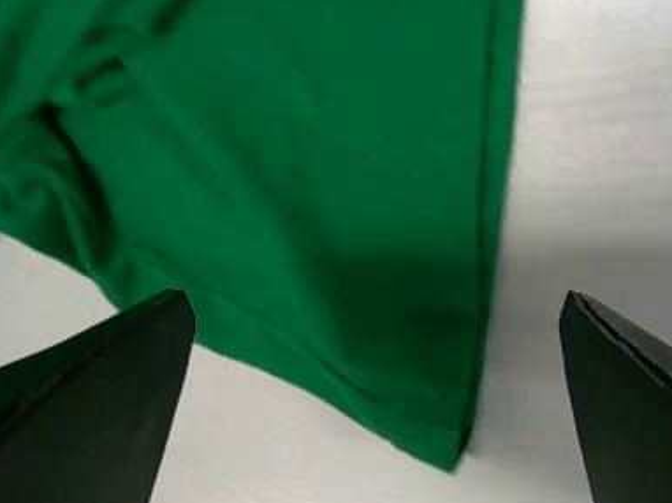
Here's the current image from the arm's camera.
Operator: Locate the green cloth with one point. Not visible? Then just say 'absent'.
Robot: 284,62
